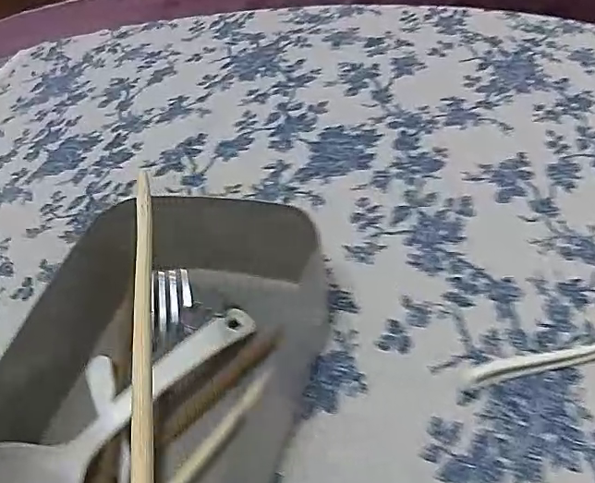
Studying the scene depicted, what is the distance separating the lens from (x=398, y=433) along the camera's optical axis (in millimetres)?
234

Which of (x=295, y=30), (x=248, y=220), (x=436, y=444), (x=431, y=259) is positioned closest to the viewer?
(x=436, y=444)

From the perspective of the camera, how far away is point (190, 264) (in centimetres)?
31.3

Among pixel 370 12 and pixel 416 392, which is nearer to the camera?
pixel 416 392

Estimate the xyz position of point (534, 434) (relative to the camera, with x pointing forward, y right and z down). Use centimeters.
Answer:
(22.4, 10.8, 7.5)

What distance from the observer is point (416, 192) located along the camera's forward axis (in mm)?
346

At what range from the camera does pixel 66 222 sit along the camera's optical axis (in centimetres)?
37.9

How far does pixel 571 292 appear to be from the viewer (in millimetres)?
277

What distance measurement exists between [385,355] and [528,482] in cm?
9.0

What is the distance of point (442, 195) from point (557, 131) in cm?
12.3

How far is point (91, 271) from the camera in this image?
0.282 meters

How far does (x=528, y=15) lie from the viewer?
533 mm

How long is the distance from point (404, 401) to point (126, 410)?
12.3 cm

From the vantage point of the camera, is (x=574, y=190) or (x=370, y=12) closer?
(x=574, y=190)

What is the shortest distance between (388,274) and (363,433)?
93 mm

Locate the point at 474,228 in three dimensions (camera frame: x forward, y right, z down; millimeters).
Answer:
(318, 102, -11)

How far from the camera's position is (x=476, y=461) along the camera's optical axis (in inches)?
8.64

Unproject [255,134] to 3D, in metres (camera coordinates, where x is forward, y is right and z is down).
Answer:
(0.419, -0.028, -0.080)

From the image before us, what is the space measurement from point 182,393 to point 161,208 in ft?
0.318

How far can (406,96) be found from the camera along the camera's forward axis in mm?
431

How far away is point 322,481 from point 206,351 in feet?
0.256

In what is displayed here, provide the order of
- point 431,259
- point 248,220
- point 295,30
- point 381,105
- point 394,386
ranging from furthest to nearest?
1. point 295,30
2. point 381,105
3. point 431,259
4. point 248,220
5. point 394,386
